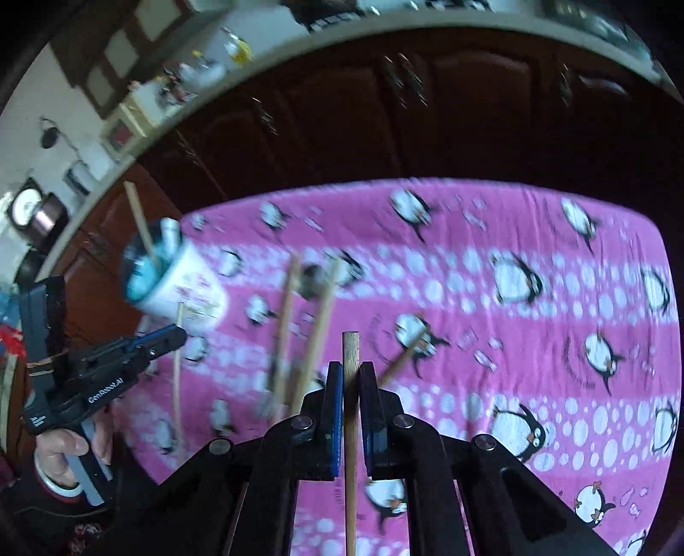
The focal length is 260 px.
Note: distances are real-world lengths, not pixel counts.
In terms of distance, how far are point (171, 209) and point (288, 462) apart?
142.6 centimetres

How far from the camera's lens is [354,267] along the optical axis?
0.965ft

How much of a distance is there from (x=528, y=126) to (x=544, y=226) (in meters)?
0.513

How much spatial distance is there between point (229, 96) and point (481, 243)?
0.809m

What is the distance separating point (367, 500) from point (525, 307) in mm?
218

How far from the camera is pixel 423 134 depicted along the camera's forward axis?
57.5 cm

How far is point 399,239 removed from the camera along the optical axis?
274 millimetres

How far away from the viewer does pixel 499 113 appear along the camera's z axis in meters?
0.438

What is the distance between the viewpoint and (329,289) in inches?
11.32

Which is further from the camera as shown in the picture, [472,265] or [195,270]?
[195,270]

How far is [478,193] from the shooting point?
23.2 centimetres

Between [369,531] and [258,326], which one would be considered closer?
[369,531]

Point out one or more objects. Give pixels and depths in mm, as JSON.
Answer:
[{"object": "thicker chopstick", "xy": [351, 428], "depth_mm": 115}]

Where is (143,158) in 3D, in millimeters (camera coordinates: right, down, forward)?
(-912, -661, 798)

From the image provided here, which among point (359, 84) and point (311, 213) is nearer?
point (311, 213)

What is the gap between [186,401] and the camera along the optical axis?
0.277m

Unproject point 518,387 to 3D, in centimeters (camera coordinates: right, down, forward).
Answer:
(14.4, 6.9, 17.6)

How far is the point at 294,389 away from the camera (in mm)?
244
